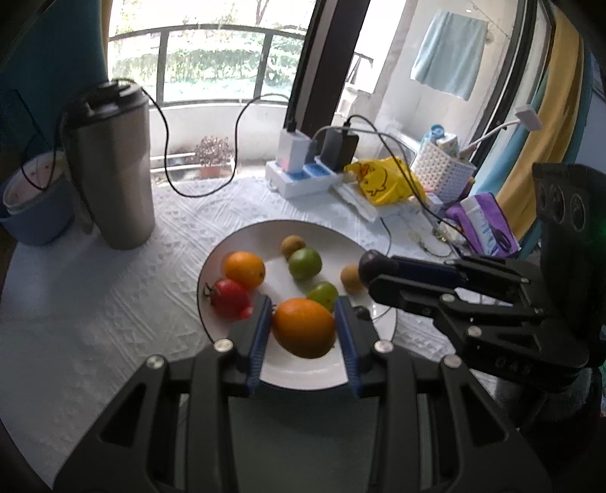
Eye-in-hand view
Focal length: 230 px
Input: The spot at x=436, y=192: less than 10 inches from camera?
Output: no
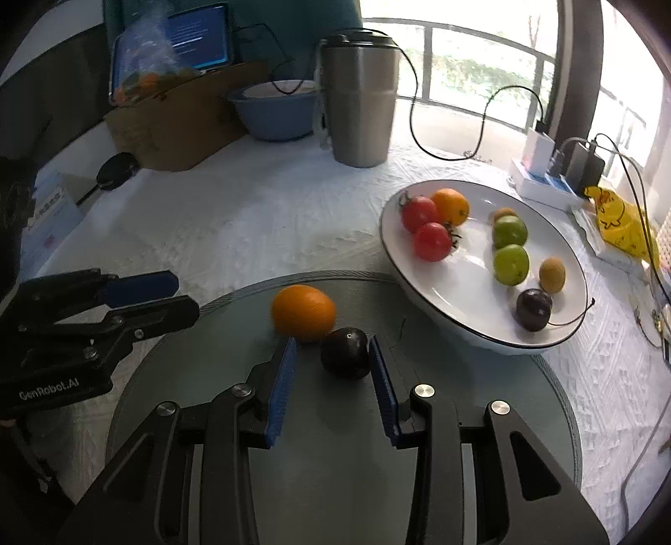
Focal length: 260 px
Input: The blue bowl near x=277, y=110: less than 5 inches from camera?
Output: no
